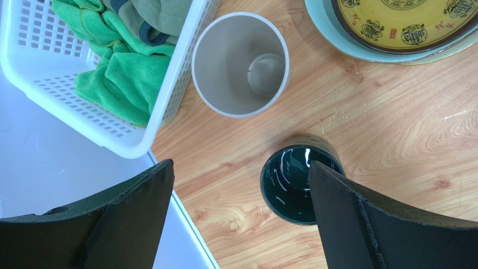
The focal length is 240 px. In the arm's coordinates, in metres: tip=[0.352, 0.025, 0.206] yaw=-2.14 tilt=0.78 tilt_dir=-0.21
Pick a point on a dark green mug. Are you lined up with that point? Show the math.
Dark green mug: pixel (284, 175)
Going straight down, the gripper lands at: (289, 130)
Offset right in the picture ≈ -0.002 m
Offset up in the picture ≈ -0.058 m
Picture right, in the arm's axes = (cos(yaw), sin(yaw)) = (cos(-2.14), sin(-2.14)) = (-0.539, -0.842)
Picture up, in the arm's axes = (-sin(yaw), cos(yaw)) = (0.842, -0.539)
Move = offset right × picture right + offset up × picture up = -0.002 × (-0.539, -0.842) + (-0.058) × (0.842, -0.539) = (-0.048, 0.033) m
Target = tip + move = (0.352, 0.025) + (-0.048, 0.033) = (0.304, 0.058) m
Length of the move = √((-0.048)² + 0.033²) = 0.058 m
Lined up (within 0.02 m)? 0.058 ≥ 0.02, so no
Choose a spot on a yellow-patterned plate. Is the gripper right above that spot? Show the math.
Yellow-patterned plate: pixel (399, 26)
Going straight down, the gripper lands at: (289, 130)
Offset right in the picture ≈ 0.112 m
Offset up in the picture ≈ 0.118 m
Picture right, in the arm's axes = (cos(yaw), sin(yaw)) = (cos(-2.14), sin(-2.14)) = (-0.539, -0.842)
Picture up, in the arm's axes = (-sin(yaw), cos(yaw)) = (0.842, -0.539)
Move = offset right × picture right + offset up × picture up = 0.112 × (-0.539, -0.842) + 0.118 × (0.842, -0.539) = (0.039, -0.158) m
Target = tip + move = (0.352, 0.025) + (0.039, -0.158) = (0.391, -0.133) m
Length of the move = √(0.039² + (-0.158)²) = 0.163 m
Lined up (within 0.02 m)? 0.163 ≥ 0.02, so no
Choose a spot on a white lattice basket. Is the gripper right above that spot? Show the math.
White lattice basket: pixel (47, 56)
Going straight down, the gripper lands at: (289, 130)
Offset right in the picture ≈ -0.354 m
Offset up in the picture ≈ 0.102 m
Picture right, in the arm's axes = (cos(yaw), sin(yaw)) = (cos(-2.14), sin(-2.14)) = (-0.539, -0.842)
Picture up, in the arm's axes = (-sin(yaw), cos(yaw)) = (0.842, -0.539)
Move = offset right × picture right + offset up × picture up = -0.354 × (-0.539, -0.842) + 0.102 × (0.842, -0.539) = (0.277, 0.243) m
Target = tip + move = (0.352, 0.025) + (0.277, 0.243) = (0.629, 0.268) m
Length of the move = √(0.277² + 0.243²) = 0.368 m
Lined up (within 0.02 m)? 0.368 ≥ 0.02, so no
